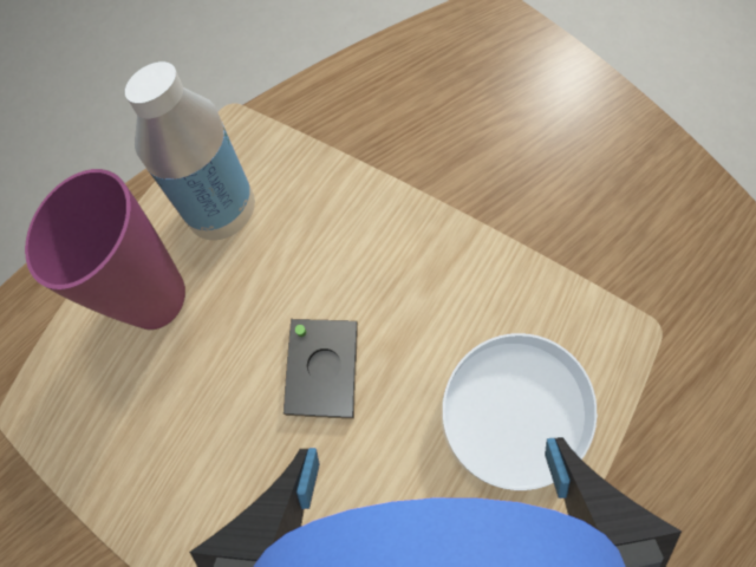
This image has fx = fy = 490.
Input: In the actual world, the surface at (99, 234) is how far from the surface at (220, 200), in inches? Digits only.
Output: 3.3
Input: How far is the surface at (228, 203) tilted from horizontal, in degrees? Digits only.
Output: 90
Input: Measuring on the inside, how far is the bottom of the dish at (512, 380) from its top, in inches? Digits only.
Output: 0.6
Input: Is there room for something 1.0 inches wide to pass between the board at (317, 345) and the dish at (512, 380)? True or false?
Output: True
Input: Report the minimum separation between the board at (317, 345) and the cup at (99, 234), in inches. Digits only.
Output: 3.1
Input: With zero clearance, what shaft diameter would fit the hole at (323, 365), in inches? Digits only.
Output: 0.8
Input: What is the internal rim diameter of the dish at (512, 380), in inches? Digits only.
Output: 3.6
